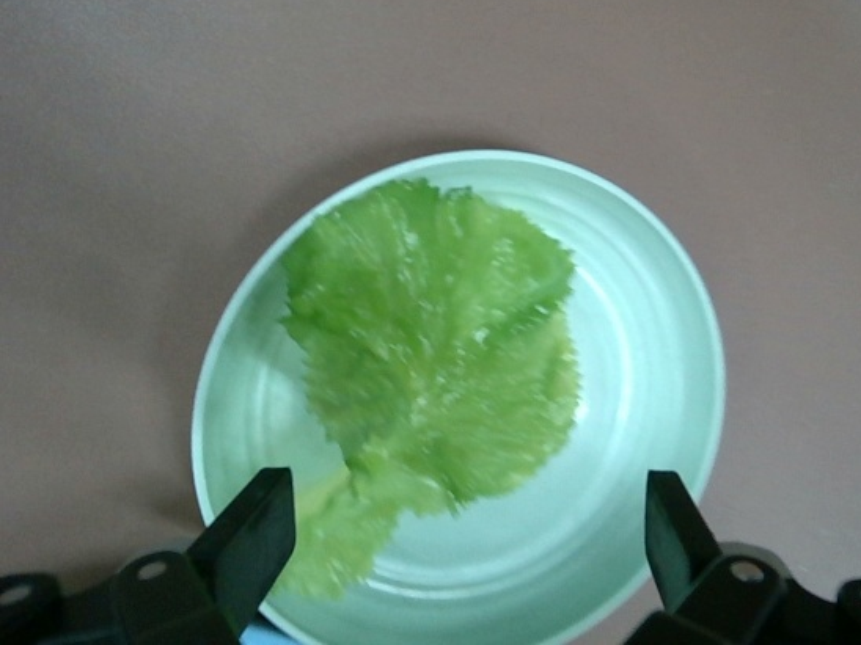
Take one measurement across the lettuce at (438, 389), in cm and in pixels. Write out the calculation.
Real size: about 9.9 cm
Endpoints: (307, 388), (577, 391)
Size in the image = sqrt((577 - 307)^2 + (391 - 388)^2) = 270 px
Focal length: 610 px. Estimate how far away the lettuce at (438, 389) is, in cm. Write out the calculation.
Depth = focal length * real size / size in the image = 610 * 9.9 / 270 = 22.4 cm
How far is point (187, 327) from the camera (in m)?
0.211
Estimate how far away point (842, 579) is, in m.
0.327
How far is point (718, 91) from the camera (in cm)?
26.1
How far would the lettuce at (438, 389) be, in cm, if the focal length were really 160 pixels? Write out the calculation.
Depth = focal length * real size / size in the image = 160 * 9.9 / 270 = 5.9 cm
